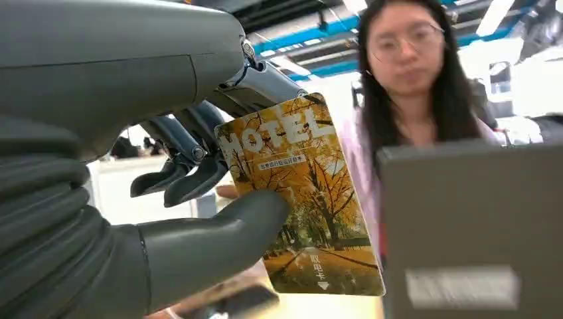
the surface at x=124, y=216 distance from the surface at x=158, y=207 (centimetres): 7
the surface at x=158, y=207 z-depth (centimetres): 57
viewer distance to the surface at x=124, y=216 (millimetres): 514
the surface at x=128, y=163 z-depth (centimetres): 53
